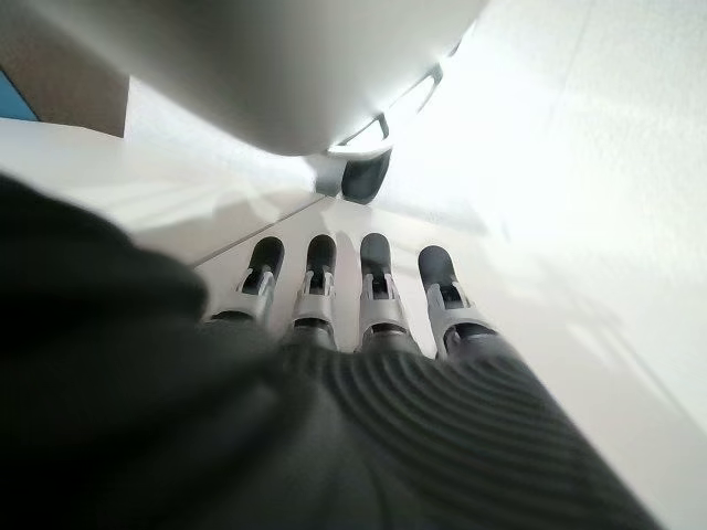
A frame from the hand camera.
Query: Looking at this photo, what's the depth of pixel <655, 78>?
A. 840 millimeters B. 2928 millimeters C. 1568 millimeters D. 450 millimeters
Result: D. 450 millimeters
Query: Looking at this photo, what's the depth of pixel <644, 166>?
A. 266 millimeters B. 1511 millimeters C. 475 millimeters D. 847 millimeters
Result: C. 475 millimeters
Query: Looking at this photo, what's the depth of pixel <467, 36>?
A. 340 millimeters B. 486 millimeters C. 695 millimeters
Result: B. 486 millimeters
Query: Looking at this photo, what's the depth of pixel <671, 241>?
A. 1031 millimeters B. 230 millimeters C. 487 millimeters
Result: C. 487 millimeters
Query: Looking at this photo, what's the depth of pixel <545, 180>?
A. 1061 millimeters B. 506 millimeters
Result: B. 506 millimeters
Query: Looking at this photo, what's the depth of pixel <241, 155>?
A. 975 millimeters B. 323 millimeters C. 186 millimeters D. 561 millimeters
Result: D. 561 millimeters
